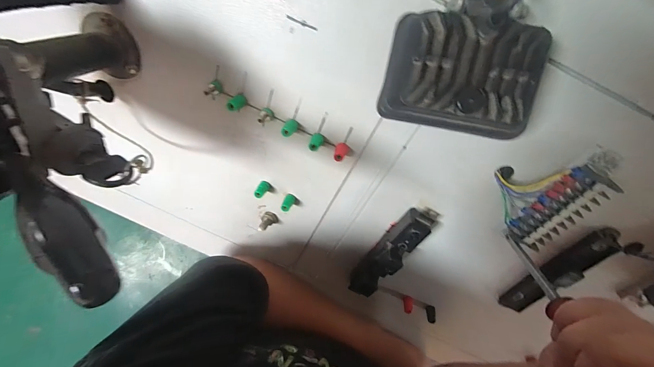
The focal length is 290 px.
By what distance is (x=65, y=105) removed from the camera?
0.977 ft

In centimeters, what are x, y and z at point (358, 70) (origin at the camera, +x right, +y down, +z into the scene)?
(2.7, -9.9, 25.3)

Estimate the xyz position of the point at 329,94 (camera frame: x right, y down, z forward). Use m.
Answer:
(0.003, -0.083, 0.269)

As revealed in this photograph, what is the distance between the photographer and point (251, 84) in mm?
280

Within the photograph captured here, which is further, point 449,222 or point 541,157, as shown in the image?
point 449,222

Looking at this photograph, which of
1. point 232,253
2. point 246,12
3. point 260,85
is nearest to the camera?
point 246,12

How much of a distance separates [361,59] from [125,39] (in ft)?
0.750

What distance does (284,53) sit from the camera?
256mm

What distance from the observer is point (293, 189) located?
1.115 feet

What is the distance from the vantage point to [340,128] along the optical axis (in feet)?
0.937

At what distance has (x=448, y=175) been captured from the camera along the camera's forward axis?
0.988 feet

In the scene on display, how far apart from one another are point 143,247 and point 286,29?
1.403 meters

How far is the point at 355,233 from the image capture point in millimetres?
377

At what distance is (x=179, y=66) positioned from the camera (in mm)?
287

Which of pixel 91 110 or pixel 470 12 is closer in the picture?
pixel 470 12

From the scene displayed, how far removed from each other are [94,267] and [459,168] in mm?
294

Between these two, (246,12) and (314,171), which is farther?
(314,171)

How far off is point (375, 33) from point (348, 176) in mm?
142

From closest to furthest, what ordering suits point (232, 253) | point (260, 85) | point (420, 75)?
point (420, 75)
point (260, 85)
point (232, 253)

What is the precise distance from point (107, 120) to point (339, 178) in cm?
25.7

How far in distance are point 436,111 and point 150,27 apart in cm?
27.0

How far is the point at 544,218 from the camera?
0.871 ft

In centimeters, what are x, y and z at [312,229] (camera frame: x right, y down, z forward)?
(-1.8, 6.0, 37.0)
